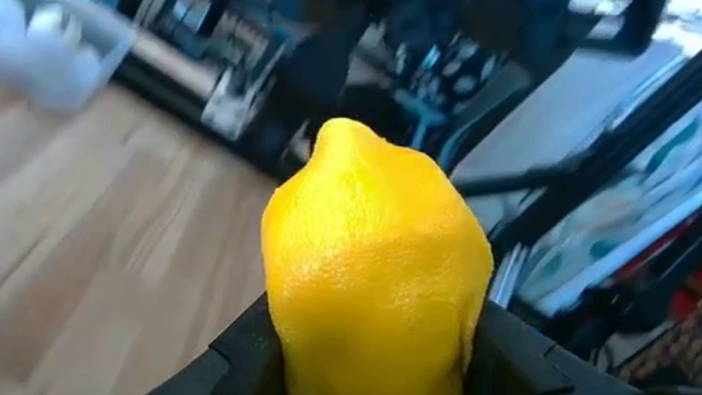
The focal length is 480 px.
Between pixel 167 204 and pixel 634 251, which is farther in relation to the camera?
pixel 634 251

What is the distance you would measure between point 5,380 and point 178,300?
0.442 feet

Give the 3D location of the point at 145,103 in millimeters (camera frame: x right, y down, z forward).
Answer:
(-240, -109, 555)

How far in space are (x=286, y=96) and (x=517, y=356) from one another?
1.731 feet

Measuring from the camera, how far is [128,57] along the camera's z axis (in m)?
0.58

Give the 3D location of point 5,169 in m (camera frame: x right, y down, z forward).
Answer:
(-0.266, -0.022, 0.356)

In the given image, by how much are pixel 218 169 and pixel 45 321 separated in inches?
11.36

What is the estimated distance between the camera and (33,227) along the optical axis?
33.5 cm

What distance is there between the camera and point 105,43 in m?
0.51

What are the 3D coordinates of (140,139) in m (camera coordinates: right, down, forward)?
(-0.222, -0.061, 0.501)

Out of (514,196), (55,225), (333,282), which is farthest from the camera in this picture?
(514,196)

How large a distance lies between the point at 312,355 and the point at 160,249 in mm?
357

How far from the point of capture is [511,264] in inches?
26.57

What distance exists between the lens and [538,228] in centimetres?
66.8

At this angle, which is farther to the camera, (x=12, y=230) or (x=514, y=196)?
(x=514, y=196)

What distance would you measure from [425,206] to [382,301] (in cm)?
1.7

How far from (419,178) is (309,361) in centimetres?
3.6

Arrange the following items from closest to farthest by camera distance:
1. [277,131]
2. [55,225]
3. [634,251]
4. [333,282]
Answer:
1. [333,282]
2. [55,225]
3. [277,131]
4. [634,251]

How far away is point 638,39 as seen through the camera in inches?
7.64

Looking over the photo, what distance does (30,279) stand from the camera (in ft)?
0.99

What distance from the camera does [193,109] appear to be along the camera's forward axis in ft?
1.91

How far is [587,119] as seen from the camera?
10.308 ft
